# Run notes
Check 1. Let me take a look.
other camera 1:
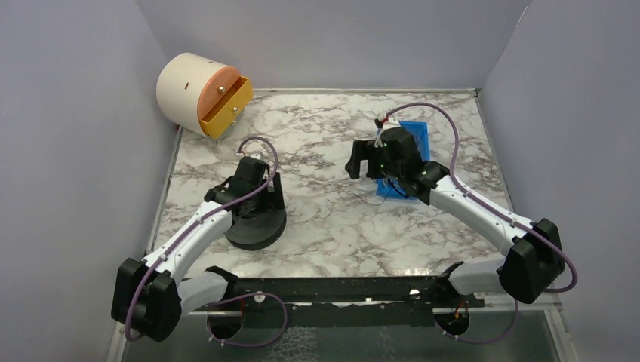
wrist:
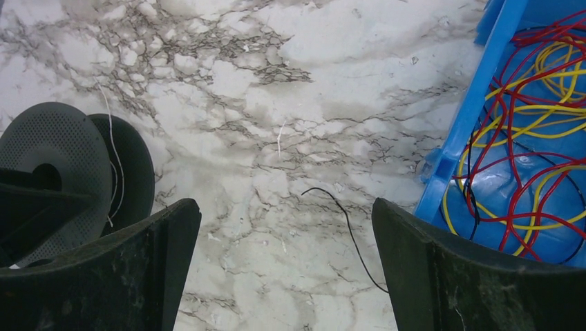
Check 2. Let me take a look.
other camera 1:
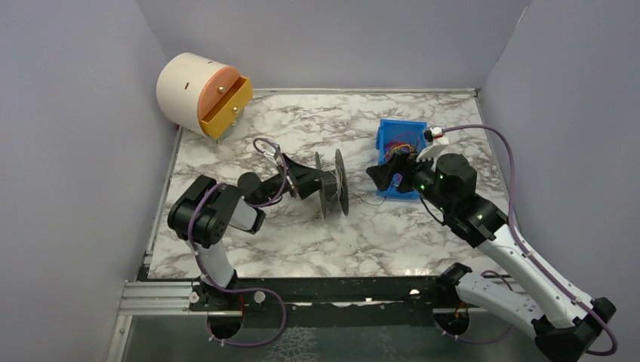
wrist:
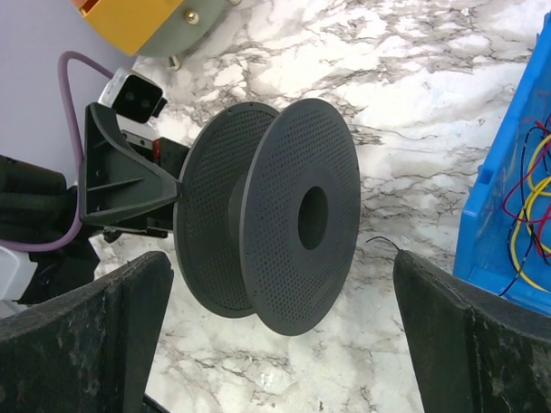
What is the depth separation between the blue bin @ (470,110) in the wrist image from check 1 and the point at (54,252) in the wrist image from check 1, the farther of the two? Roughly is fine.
About 16 centimetres further away.
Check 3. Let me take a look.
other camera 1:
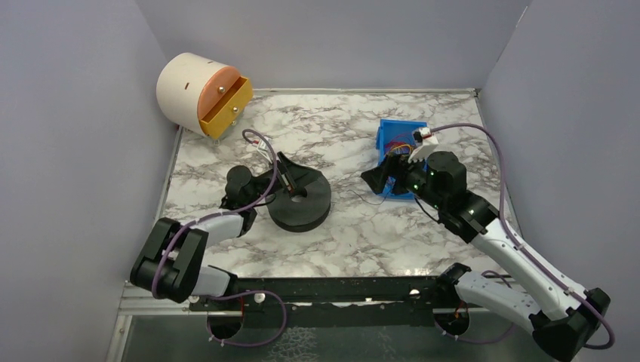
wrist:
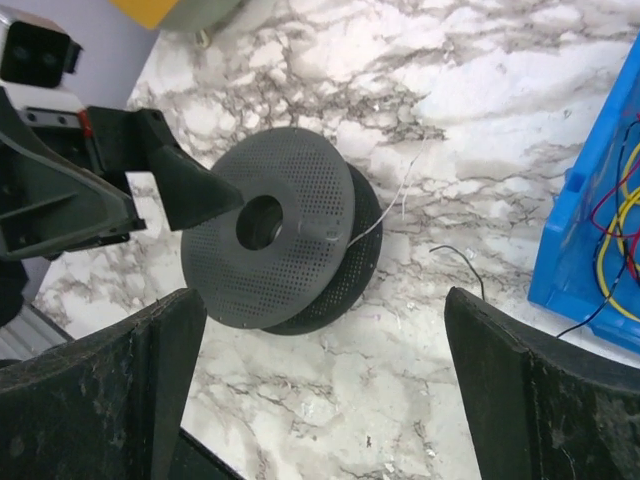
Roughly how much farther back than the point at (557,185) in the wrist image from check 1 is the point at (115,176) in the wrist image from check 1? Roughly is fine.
12 centimetres, approximately.
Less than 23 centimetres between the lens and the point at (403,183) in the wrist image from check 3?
No
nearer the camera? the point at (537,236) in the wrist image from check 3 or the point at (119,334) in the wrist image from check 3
The closer one is the point at (119,334) in the wrist image from check 3.
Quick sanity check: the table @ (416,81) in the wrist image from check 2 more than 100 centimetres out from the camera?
No
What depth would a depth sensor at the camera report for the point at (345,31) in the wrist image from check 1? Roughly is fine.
Close to 31 centimetres.
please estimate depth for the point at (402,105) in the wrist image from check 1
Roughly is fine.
Close to 29 centimetres.
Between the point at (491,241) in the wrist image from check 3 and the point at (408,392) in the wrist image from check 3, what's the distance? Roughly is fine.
It comes to 15 centimetres.
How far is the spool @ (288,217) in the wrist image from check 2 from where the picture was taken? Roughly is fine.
25 centimetres from the camera.
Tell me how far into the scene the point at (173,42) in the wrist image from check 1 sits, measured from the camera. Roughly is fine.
About 38 centimetres.
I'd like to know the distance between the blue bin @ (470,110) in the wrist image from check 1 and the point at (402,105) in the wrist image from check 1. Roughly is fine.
Just about 12 centimetres.
